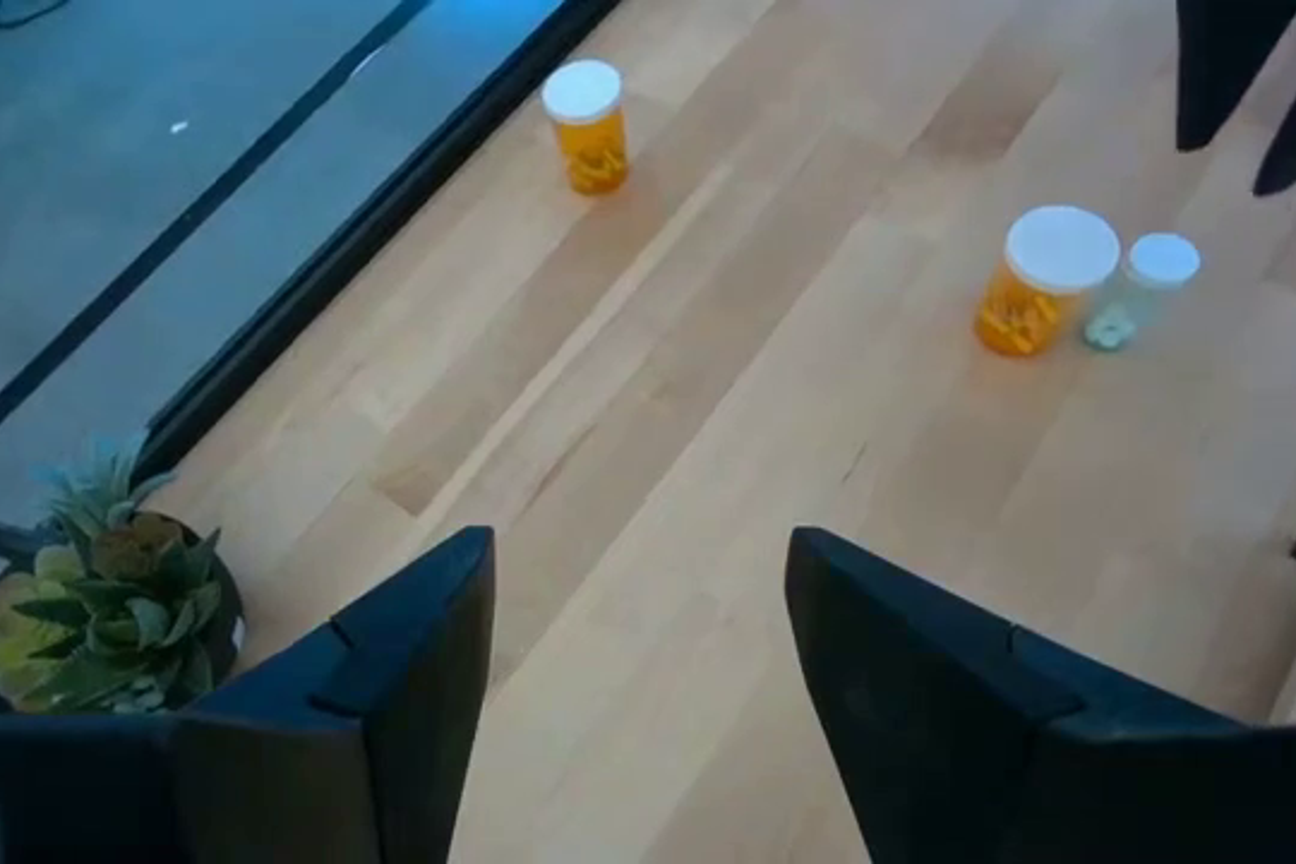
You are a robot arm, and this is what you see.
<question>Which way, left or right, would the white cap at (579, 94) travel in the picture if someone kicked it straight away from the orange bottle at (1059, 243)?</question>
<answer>Left</answer>
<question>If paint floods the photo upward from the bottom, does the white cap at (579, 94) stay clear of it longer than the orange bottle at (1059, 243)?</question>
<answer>Yes</answer>
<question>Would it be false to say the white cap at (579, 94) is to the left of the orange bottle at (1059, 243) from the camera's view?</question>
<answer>No</answer>
